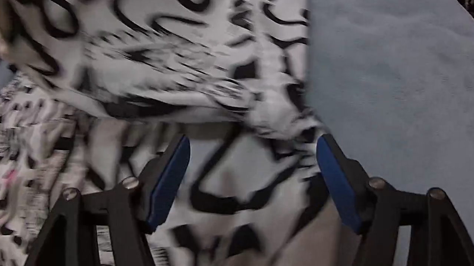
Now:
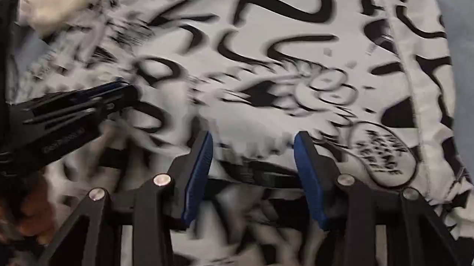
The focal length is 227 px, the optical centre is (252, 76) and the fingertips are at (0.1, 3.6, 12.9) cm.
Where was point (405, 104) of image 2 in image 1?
[252, 64]
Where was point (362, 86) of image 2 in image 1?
[218, 52]
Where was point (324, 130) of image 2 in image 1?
[179, 82]
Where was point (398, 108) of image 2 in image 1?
[246, 66]
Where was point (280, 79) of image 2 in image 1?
[155, 48]
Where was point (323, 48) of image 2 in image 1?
[194, 30]
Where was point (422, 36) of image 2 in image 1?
[281, 24]
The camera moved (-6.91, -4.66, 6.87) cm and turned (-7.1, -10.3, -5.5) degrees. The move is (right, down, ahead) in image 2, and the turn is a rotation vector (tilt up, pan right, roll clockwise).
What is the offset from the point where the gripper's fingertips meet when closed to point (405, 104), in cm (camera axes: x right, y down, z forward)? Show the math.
Match in image 1: (252, 64)
Lens distortion: too large to triangulate
Depth by eye ≈ 13.3 cm
Right of the camera ≈ 10.8 cm
Down from the camera ≈ 2.0 cm
From the fingertips = (right, down, depth) - fingertips = (10.8, 2.0, 13.3) - (0.1, 3.6, 12.9) = (10.7, -1.6, 0.4) cm
Is that point where the fingertips would close? no
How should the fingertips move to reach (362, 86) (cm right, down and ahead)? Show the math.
Match in image 1: (218, 52)
Lens distortion: too large to triangulate
Depth by eye ≈ 15.5 cm
Right of the camera ≈ 8.2 cm
Down from the camera ≈ 0.7 cm
From the fingertips = (right, down, depth) - fingertips = (8.2, 0.7, 15.5) - (0.1, 3.6, 12.9) = (8.1, -2.9, 2.6) cm
Is that point where the fingertips would close? no
